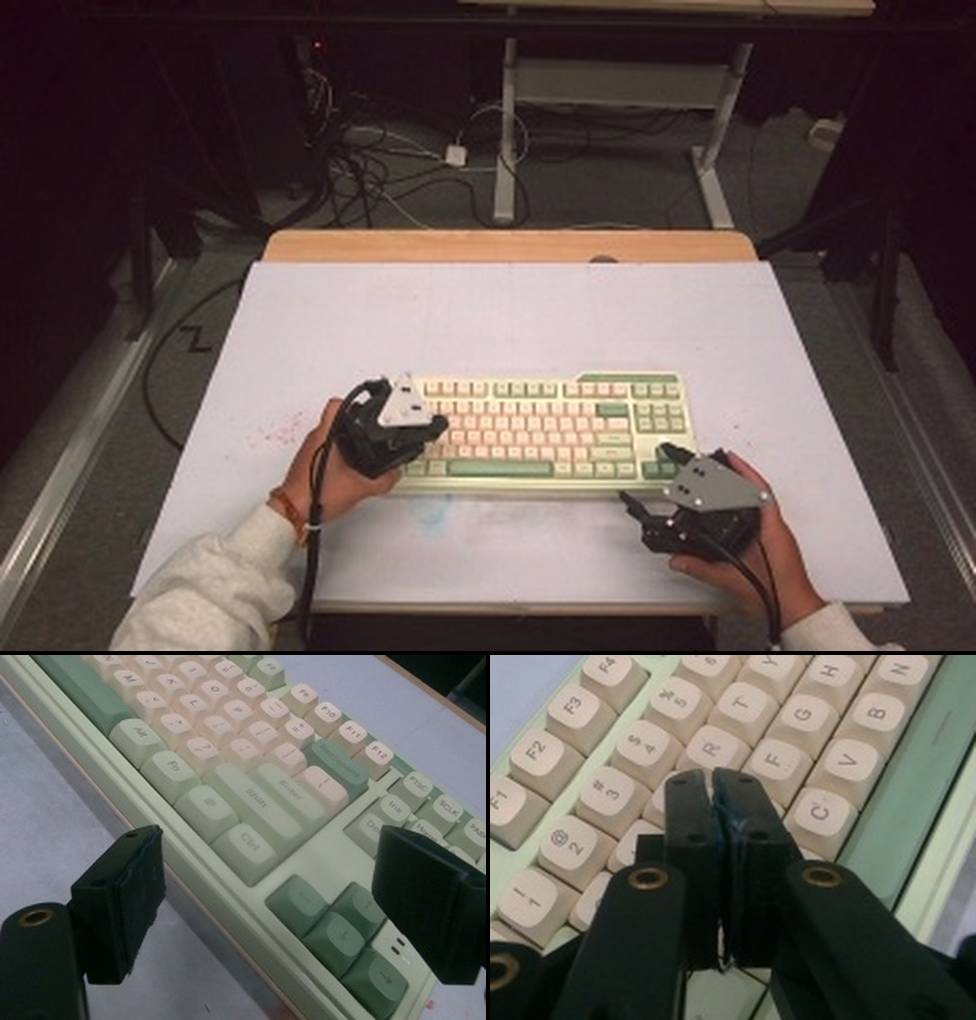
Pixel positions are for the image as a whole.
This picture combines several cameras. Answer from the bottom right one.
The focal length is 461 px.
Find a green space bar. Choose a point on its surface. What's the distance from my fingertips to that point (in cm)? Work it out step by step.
Where the fingertips would meet: at (705, 819), depth ≈ 10.8 cm
Green space bar: at (949, 729), depth ≈ 13.1 cm
Forward = object depth - fingertip depth = 13.1 - 10.8 = 2.3 cm
Right of the fingertips ≈ 7.1 cm
Down from the fingertips ≈ -2.7 cm
Straight-line distance = √(forward² + right² + down²) = √(2.3² + 7.1² + (-2.7)²) = 7.9 cm
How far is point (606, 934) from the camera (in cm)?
6.5
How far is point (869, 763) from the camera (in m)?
0.130
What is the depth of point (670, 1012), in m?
0.053
